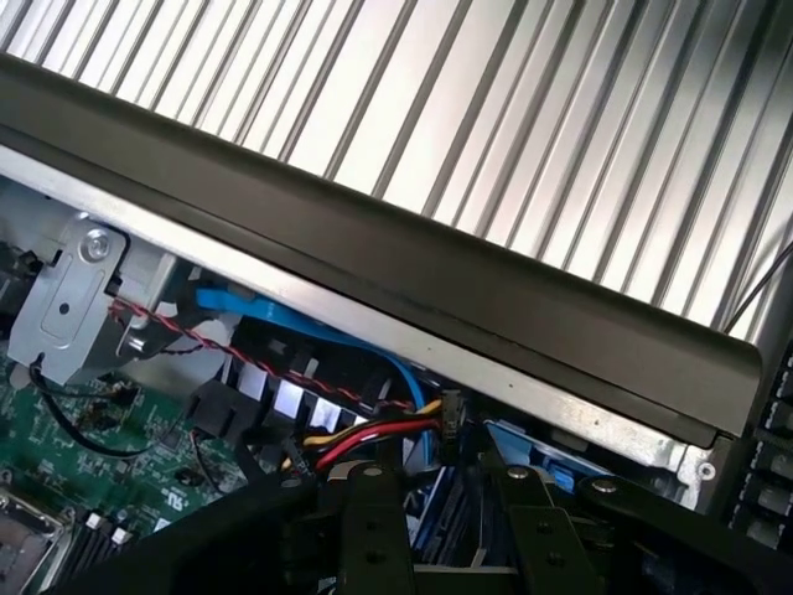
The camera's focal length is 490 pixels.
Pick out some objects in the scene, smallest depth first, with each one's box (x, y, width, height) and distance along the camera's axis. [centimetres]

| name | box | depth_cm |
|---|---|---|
| silver metal bracket | [673, 445, 46, 64] | 14.4 |
| blue flat cable | [196, 289, 235, 175] | 17.8 |
| red black twisted wire | [112, 298, 301, 110] | 23.0 |
| black cable | [233, 426, 54, 57] | 24.2 |
| silver metal bracket | [9, 218, 119, 166] | 25.9 |
| black cable | [30, 366, 151, 93] | 29.2 |
| green circuit board | [0, 362, 242, 175] | 32.6 |

